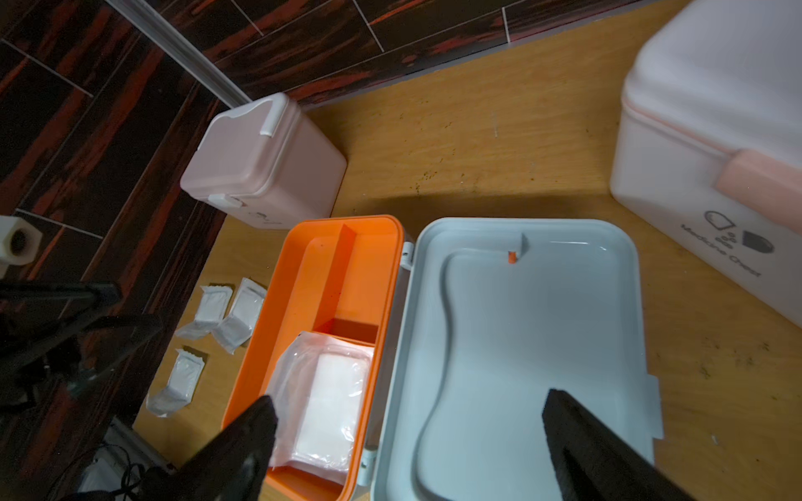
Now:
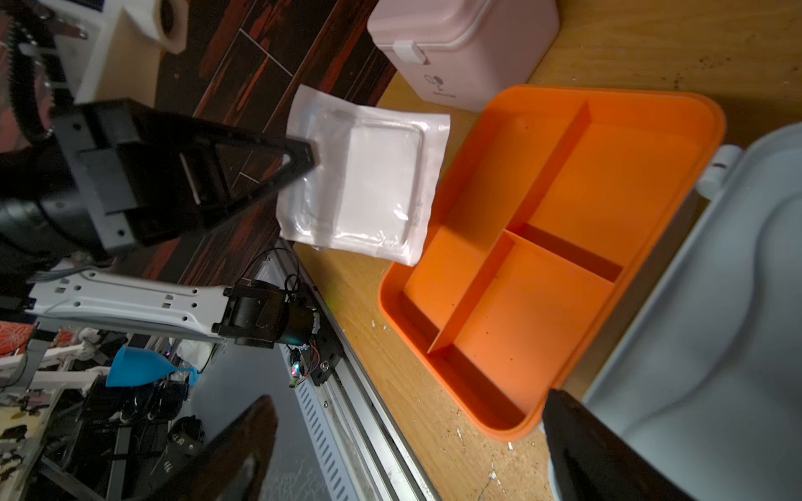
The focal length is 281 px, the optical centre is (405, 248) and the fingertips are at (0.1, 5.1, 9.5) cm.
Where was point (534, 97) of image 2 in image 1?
[315, 227]
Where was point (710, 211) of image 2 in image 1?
[411, 276]
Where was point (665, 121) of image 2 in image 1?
[386, 229]
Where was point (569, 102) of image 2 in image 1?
[336, 226]
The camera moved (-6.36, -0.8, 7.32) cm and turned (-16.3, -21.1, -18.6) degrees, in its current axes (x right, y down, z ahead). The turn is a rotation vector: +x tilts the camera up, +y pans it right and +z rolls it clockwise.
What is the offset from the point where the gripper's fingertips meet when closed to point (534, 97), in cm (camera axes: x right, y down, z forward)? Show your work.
Match in image 1: (315, 227)
Lens distortion: small
With the camera's turn undone = (315, 227) rotated by (16.3, 21.1, 18.6) degrees = (443, 134)
Parallax in x = 443 - 534 = -91 px
Pixels from centre = 443 - 405 = 38 px
Depth = (focal length * move right - pixels from centre * move ahead) / parallax = (281 * (-6.36) - 38 * 7.32) / (-91) = (-1787.16 - 278.16) / (-91) = -2065.32 / (-91) = 22.7 cm
Right of the camera ≈ 10.4 cm
Down from the camera ≈ -11.4 cm
From the fingertips = (right, down, depth) - fingertips = (10.4, -11.4, 22.7) - (0.1, 5.1, 9.5) = (10.3, -16.5, 13.2) cm
Would closing now pinch that exact spot? no
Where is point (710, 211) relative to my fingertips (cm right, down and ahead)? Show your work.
Match in image 1: (411, 276)
Lens distortion: small
With the camera's turn undone = (411, 276) rotated by (16.3, 21.1, 18.6) degrees = (523, 214)
Parallax in x = 523 - 710 = -187 px
Pixels from centre = 523 - 405 = 118 px
Depth = (focal length * move right - pixels from centre * move ahead) / parallax = (281 * (-6.36) - 118 * 7.32) / (-187) = (-1787.16 - 863.76) / (-187) = -2650.92 / (-187) = 14.2 cm
Right of the camera ≈ 15.5 cm
Down from the camera ≈ -1.7 cm
From the fingertips = (right, down, depth) - fingertips = (15.5, -1.7, 14.2) - (0.1, 5.1, 9.5) = (15.4, -6.8, 4.7) cm
Would closing now pinch that exact spot? no
